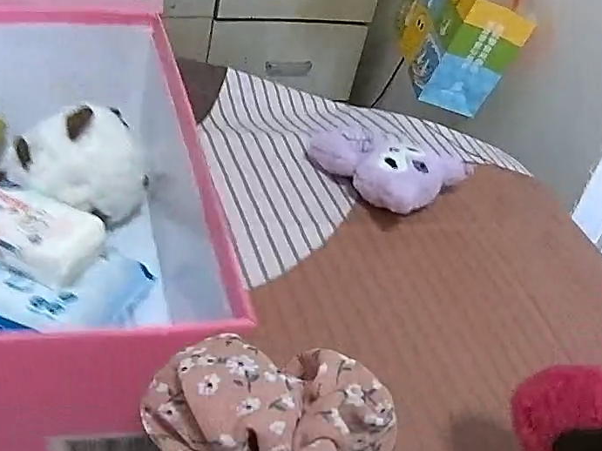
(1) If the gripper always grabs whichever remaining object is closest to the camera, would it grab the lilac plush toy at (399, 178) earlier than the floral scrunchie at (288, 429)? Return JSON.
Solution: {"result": "no"}
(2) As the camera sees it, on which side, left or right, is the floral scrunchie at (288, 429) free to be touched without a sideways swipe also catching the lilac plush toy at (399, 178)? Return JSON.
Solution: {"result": "left"}
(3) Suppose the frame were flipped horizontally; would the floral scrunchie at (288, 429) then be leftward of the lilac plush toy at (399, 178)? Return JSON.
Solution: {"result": "no"}
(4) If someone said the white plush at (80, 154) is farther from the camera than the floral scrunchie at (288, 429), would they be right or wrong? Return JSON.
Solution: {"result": "right"}
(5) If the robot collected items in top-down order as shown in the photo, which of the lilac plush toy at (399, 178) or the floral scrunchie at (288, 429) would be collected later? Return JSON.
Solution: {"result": "the floral scrunchie"}
